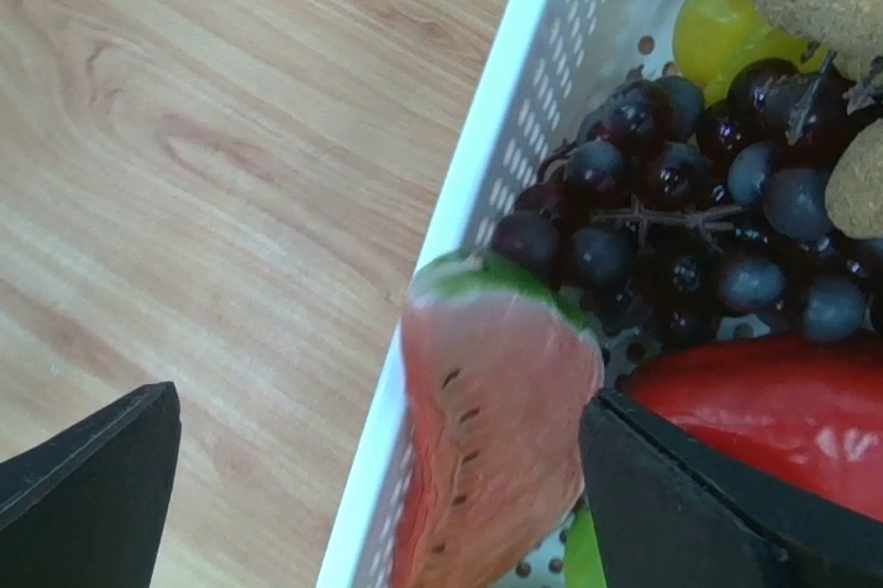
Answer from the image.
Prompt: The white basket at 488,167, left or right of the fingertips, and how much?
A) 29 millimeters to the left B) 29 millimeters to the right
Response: B) 29 millimeters to the right

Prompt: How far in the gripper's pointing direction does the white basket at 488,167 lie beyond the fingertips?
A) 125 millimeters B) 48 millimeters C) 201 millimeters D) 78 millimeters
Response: D) 78 millimeters

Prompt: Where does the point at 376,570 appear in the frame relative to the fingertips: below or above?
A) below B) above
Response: A) below

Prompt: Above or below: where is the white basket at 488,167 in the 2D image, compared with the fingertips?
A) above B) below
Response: A) above

